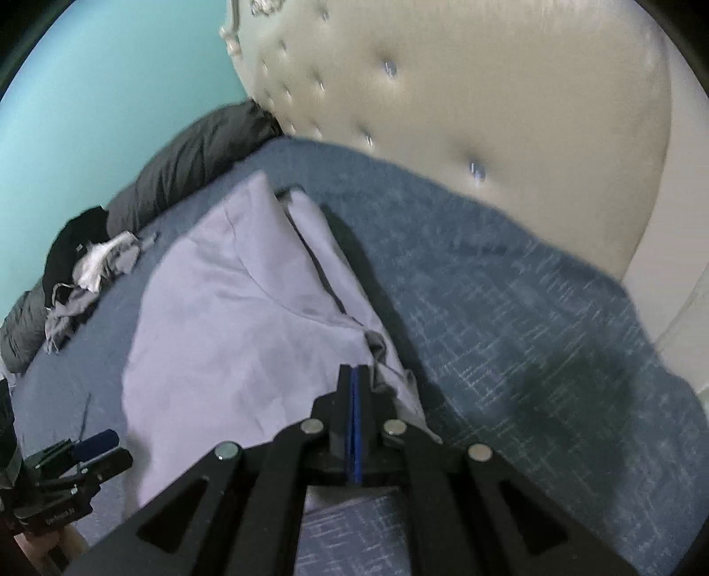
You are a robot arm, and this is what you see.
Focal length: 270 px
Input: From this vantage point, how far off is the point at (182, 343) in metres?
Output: 0.192m.
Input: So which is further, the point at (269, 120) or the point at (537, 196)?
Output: The point at (269, 120).
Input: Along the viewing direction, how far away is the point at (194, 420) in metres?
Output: 0.150m.
